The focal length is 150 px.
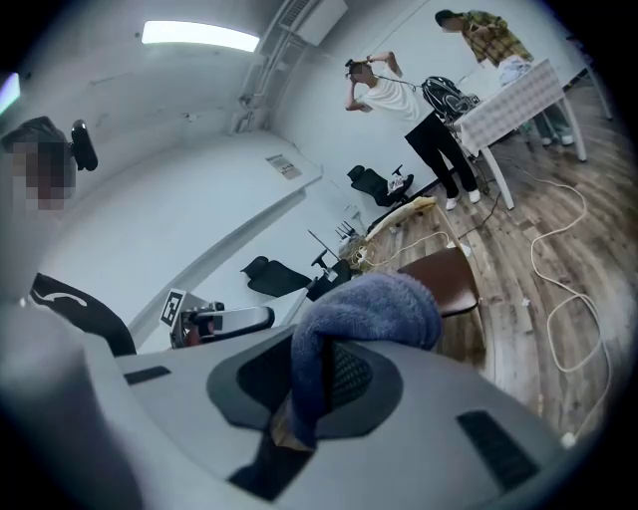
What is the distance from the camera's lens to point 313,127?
2214mm

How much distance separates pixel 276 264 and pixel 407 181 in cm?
197.8

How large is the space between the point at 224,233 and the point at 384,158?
253.9 centimetres

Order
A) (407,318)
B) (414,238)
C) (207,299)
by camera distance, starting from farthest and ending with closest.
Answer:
(414,238), (207,299), (407,318)

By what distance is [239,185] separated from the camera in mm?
1688

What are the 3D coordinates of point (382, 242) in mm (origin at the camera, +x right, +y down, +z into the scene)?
(1051, -198, 2132)

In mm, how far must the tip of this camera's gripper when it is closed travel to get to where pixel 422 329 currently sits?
84

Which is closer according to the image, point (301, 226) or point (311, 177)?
point (301, 226)

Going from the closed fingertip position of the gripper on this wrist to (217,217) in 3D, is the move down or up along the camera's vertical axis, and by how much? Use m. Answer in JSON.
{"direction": "up", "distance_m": 0.451}

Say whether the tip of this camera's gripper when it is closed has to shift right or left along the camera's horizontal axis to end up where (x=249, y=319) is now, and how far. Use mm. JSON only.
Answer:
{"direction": "left", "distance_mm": 67}

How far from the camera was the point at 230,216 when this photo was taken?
1483 mm

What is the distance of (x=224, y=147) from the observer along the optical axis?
178.5 cm

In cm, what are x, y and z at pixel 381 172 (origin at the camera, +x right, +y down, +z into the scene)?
(117.0, -140.6, 223.4)

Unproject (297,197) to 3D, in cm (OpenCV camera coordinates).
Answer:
(-23.1, -92.2, 229.7)

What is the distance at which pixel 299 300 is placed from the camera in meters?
0.627

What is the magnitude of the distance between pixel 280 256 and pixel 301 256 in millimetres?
285

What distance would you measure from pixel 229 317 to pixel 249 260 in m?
1.497

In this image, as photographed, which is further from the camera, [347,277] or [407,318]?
[347,277]

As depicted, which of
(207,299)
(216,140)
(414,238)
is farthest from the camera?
(216,140)

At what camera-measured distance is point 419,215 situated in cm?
175.8

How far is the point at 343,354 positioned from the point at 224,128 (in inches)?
121.00

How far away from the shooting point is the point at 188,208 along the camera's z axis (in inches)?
49.74

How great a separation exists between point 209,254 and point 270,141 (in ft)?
7.693

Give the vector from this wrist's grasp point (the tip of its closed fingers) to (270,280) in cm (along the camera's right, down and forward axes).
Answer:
(-39.3, 18.5, 130.9)

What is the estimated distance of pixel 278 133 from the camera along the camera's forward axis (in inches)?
100.22

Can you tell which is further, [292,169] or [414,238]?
[292,169]

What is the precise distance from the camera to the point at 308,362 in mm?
87
